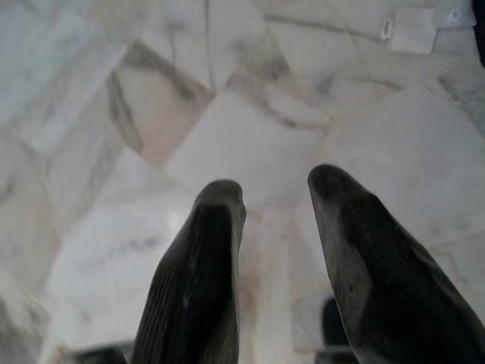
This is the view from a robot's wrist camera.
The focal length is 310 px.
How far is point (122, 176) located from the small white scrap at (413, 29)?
73 cm.
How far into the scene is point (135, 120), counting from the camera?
78 cm.
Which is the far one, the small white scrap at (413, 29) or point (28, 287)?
Point (28, 287).
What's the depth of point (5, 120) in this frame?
90 cm.
